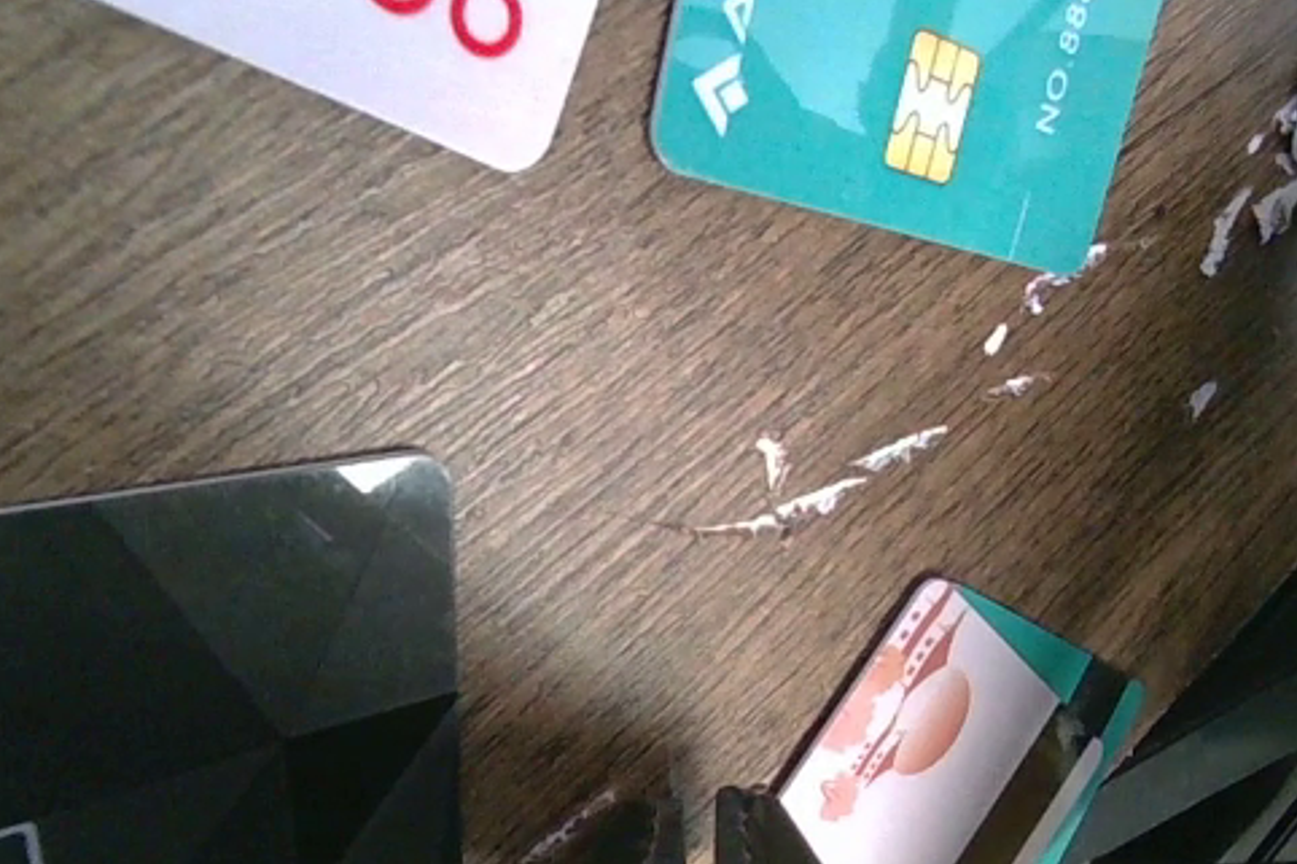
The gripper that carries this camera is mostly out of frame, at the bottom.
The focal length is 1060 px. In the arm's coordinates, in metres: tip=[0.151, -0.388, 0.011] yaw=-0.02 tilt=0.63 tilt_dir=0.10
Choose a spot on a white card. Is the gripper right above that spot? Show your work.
White card: pixel (434, 14)
Going straight down, the gripper lands at: (673, 833)
Error right in the image: about -0.017 m
Error up in the image: about 0.070 m
Image right, in the arm's axes = (cos(yaw), sin(yaw)) = (cos(-0.02), sin(-0.02)) = (1.000, -0.020)
Image up, in the arm's axes = (-sin(yaw), cos(yaw)) = (0.020, 1.000)
Move = error right * image right + error up * image up = -0.017 * (1.000, -0.020) + 0.070 * (0.020, 1.000) = (-0.016, 0.070) m
New position = tip + move = (0.151, -0.388) + (-0.016, 0.070) = (0.135, -0.318) m
Distance to move = sqrt((-0.016)^2 + 0.070^2) = 0.072 m
Lined up (within 0.02 m)? 0.072 >= 0.02, so no
